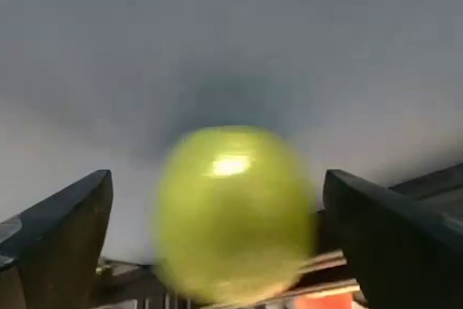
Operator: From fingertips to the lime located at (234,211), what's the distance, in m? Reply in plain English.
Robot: The lime located at (234,211) sits 0.013m from the gripper's fingertips.
